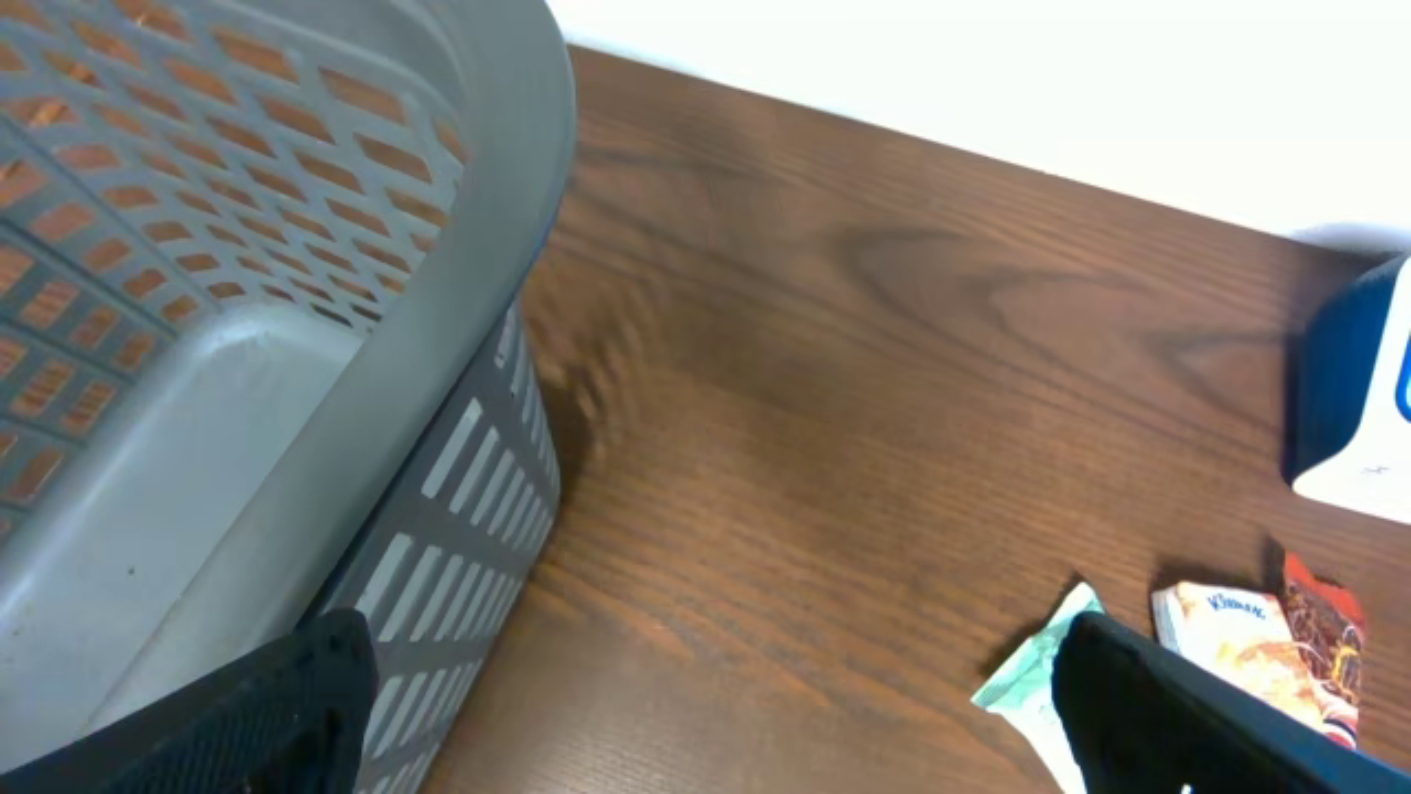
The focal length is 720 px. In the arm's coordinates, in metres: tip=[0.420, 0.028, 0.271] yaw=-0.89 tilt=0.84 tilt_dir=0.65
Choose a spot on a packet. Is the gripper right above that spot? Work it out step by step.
Packet: pixel (1319, 605)
Going straight down, the gripper lands at: (691, 677)
Gap right in the image ≈ 0.307 m
Gap up in the image ≈ 0.033 m
Image right, in the arm's axes = (cos(yaw), sin(yaw)) = (cos(-0.89), sin(-0.89)) = (0.629, -0.777)
Image up, in the arm's axes = (-sin(yaw), cos(yaw)) = (0.777, 0.629)
Move = gap right · image right + gap up · image up = 0.307 · (0.629, -0.777) + 0.033 · (0.777, 0.629) = (0.219, -0.218) m
Goal = tip + move = (0.420, 0.028) + (0.219, -0.218) = (0.639, -0.190) m
Distance to move = √(0.219² + (-0.218)²) = 0.309 m
Lined up (within 0.02 m)? 0.309 ≥ 0.02, so no
